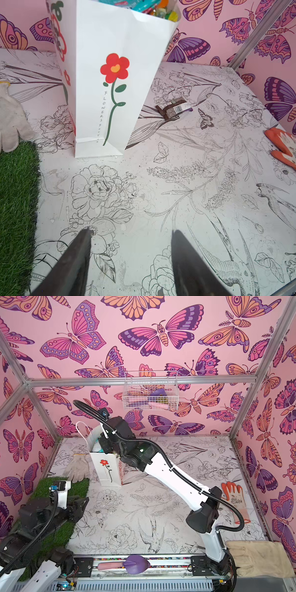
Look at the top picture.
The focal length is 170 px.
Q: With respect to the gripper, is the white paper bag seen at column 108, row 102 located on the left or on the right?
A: left
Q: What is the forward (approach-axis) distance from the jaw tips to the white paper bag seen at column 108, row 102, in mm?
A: 202 mm
